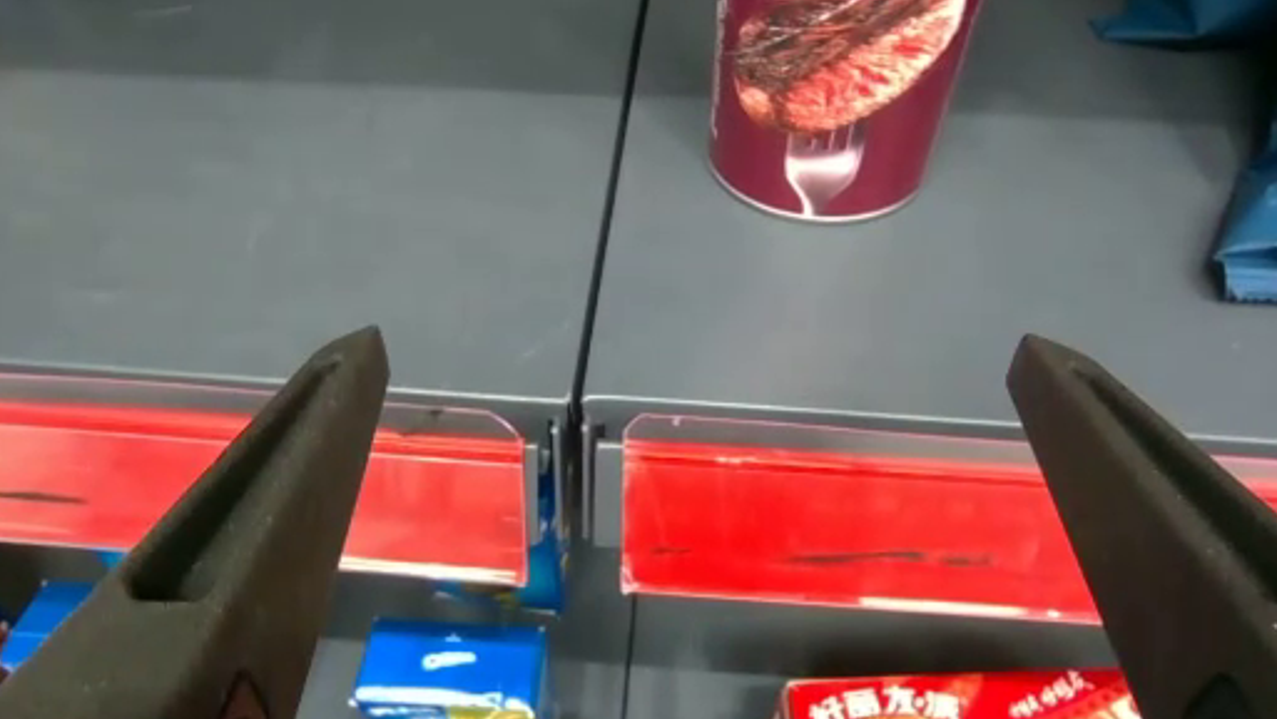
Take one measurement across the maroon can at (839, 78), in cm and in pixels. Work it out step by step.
True size ≈ 6.6 cm
Endpoints: (718, 78), (954, 78)
Size in pixels = 954 - 718 = 236 px
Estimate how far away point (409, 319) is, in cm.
22.4
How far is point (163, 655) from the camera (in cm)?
6.9
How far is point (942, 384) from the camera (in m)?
0.21
